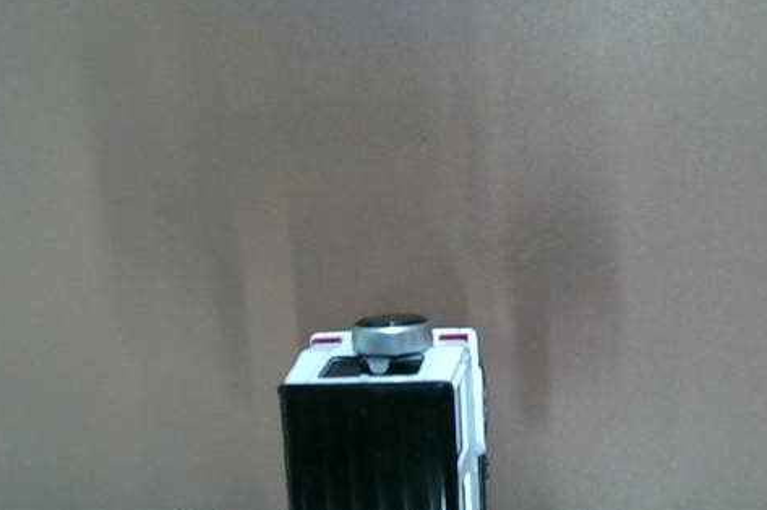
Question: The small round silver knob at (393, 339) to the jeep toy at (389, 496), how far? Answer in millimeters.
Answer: 34

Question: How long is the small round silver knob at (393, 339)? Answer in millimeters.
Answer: 18

